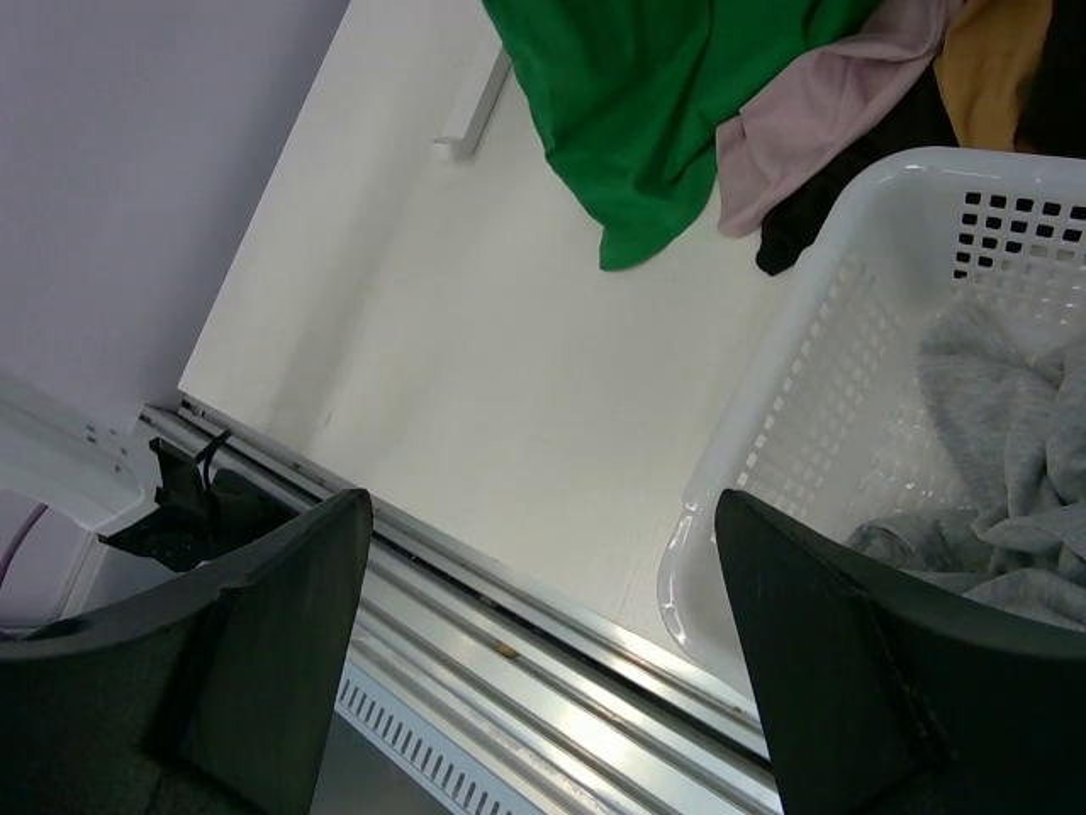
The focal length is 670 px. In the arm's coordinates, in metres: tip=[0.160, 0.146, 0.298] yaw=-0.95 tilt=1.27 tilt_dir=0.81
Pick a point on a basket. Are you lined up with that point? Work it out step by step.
Basket: at (747, 459)
Going straight down, the gripper lands at: (805, 591)
Error right in the image ≈ -0.001 m
Error up in the image ≈ 0.056 m
Image right, in the arm's axes = (cos(yaw), sin(yaw)) = (cos(-0.95), sin(-0.95)) = (0.582, -0.813)
Image up, in the arm's axes = (-sin(yaw), cos(yaw)) = (0.813, 0.582)
Move = error right · image right + error up · image up = -0.001 · (0.582, -0.813) + 0.056 · (0.813, 0.582) = (0.045, 0.033) m
New position = tip + move = (0.160, 0.146) + (0.045, 0.033) = (0.205, 0.179) m
Distance to move = √(0.045² + 0.033²) = 0.056 m
Lined up (within 0.02 m)? 0.056 ≥ 0.02, so no
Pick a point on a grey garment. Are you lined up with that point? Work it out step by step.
Grey garment: at (1002, 425)
Going straight down, the gripper lands at: (805, 591)
Error right in the image ≈ 0.110 m
Error up in the image ≈ 0.074 m
Image right, in the arm's axes = (cos(yaw), sin(yaw)) = (cos(-0.95), sin(-0.95)) = (0.582, -0.813)
Image up, in the arm's axes = (-sin(yaw), cos(yaw)) = (0.813, 0.582)
Move = error right · image right + error up · image up = 0.110 · (0.582, -0.813) + 0.074 · (0.813, 0.582) = (0.124, -0.046) m
New position = tip + move = (0.160, 0.146) + (0.124, -0.046) = (0.284, 0.100) m
Distance to move = √(0.124² + (-0.046)²) = 0.132 m
Lined up (within 0.02 m)? 0.132 ≥ 0.02, so no
